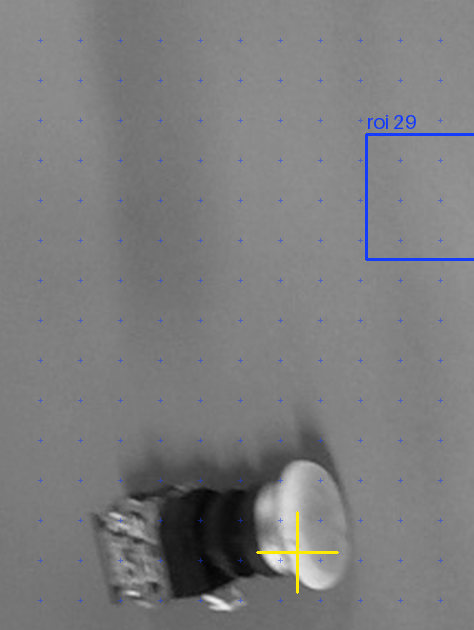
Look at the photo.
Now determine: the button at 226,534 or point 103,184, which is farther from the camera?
point 103,184
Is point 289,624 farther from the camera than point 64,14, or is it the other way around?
point 64,14
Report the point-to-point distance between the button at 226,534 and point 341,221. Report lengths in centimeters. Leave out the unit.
10.4
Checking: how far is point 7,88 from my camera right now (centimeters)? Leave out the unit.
32.9
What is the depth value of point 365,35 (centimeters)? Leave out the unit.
27.1
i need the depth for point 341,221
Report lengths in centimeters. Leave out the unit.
27.2
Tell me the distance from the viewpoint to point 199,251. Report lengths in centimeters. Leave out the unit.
29.3
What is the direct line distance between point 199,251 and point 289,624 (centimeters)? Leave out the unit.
13.0
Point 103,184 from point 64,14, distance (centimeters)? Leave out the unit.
6.3
